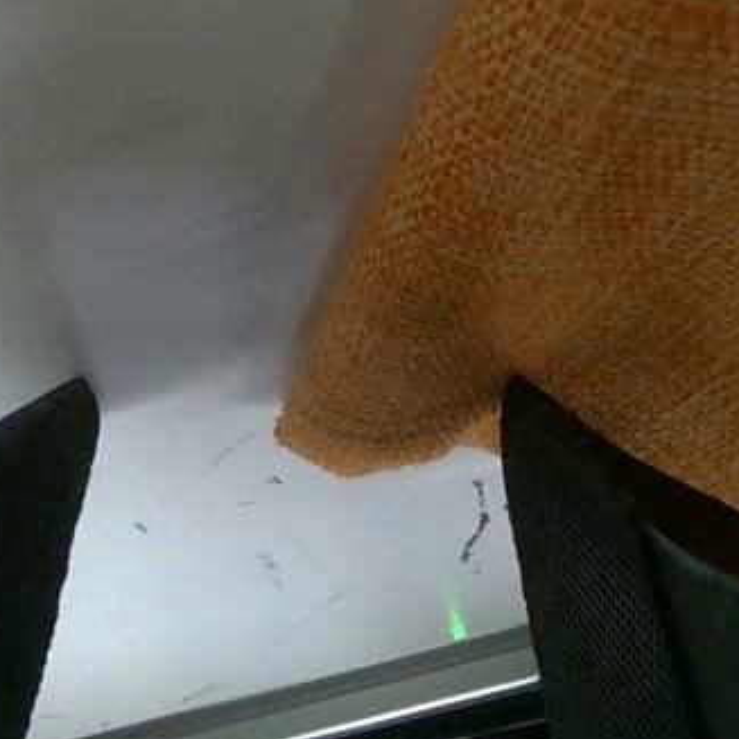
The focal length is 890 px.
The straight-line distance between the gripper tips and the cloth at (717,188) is 0.075 meters.
